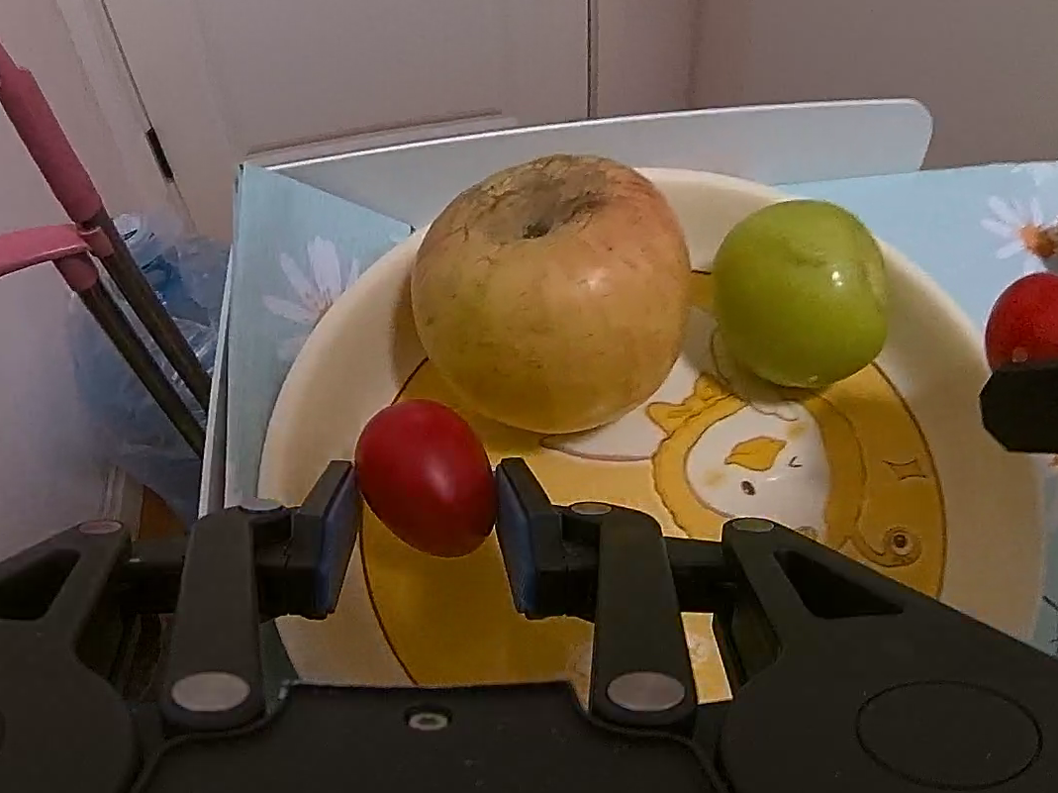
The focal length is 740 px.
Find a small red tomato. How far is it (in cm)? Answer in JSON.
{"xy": [425, 476], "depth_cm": 14.1}
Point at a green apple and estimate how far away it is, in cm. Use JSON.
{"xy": [798, 275], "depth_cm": 17.1}
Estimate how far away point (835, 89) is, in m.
0.759
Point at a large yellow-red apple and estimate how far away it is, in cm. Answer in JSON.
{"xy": [550, 284], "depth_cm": 16.1}
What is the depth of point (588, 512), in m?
0.108
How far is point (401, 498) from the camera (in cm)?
14.2
